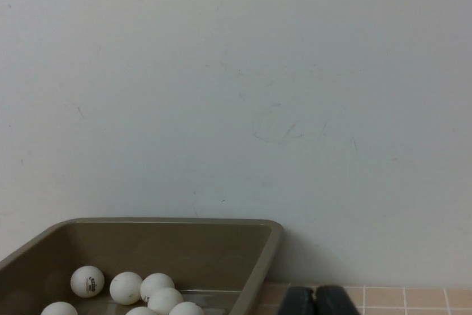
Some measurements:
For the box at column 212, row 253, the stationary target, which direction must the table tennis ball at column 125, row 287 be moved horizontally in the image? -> Right
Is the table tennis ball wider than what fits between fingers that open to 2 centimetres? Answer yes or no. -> Yes
